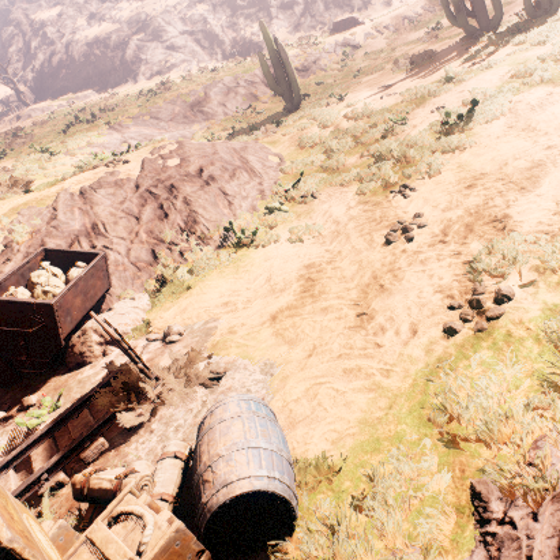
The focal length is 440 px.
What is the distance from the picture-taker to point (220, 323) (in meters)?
6.36

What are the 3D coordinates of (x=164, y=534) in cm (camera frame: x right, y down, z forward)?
(-63, 142, 265)

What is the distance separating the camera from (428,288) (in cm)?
483

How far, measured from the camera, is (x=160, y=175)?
399 inches

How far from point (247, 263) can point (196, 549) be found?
5.58m

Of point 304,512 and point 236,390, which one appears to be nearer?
point 304,512

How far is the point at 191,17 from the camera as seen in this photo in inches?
1940

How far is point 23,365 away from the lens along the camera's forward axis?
6732 mm

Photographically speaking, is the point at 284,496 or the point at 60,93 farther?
the point at 60,93

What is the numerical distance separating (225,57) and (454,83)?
38627mm

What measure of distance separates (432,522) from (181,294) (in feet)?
19.1

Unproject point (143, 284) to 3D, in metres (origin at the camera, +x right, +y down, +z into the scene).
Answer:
(-2.44, 0.05, 8.28)

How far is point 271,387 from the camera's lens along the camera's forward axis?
14.7 ft

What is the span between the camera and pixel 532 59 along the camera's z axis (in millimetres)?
10472

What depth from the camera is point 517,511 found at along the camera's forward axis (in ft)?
7.27

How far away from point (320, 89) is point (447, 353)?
22679 millimetres

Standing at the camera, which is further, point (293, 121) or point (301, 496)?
point (293, 121)

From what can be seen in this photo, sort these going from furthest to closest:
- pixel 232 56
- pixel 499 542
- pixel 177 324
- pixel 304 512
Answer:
pixel 232 56 > pixel 177 324 > pixel 304 512 > pixel 499 542

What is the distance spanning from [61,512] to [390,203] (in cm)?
594

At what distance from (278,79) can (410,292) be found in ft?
58.7

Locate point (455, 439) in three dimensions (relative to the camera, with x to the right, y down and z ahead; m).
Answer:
(1.23, 1.10, 3.00)

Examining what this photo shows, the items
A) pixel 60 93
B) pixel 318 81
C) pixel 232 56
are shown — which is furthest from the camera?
pixel 60 93

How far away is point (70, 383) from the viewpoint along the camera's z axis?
244 inches
